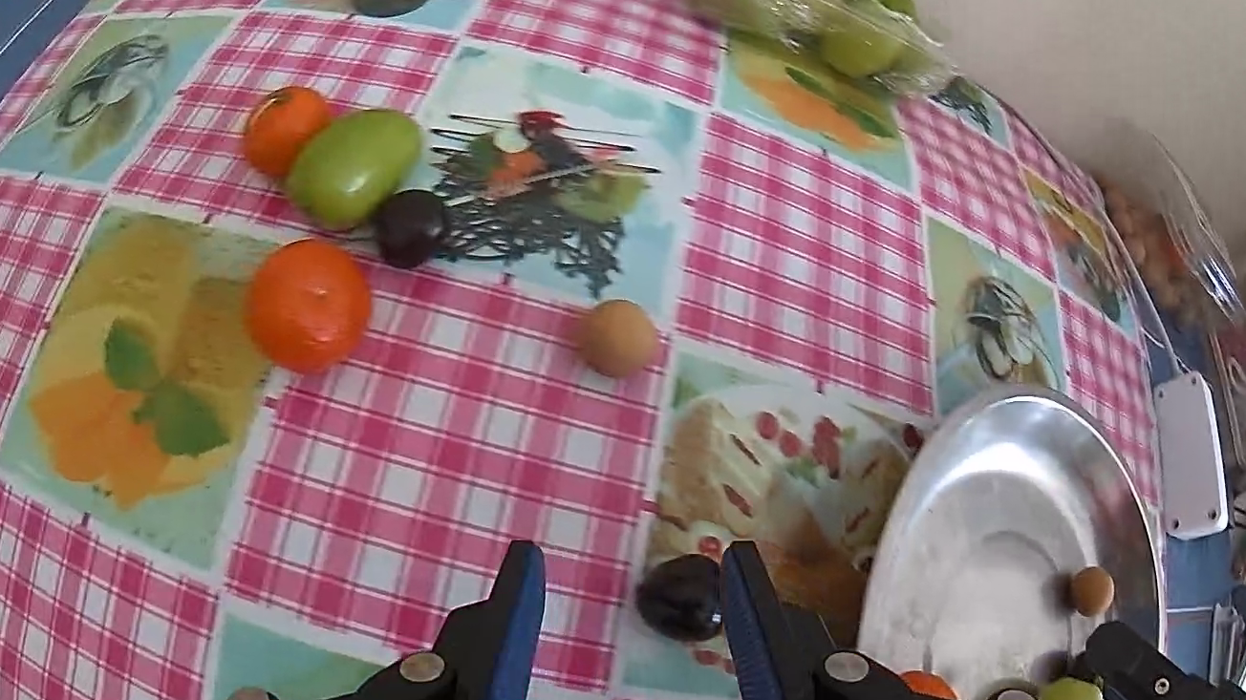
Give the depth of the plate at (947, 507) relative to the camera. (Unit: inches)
~8.6 inches
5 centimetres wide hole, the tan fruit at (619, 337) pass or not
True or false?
true
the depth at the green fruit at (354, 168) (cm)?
~16.7 centimetres
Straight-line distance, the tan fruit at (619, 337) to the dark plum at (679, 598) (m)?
~0.081 metres
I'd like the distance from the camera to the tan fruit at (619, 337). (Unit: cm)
~18.2 centimetres
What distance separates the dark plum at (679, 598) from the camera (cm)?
~16.1 centimetres
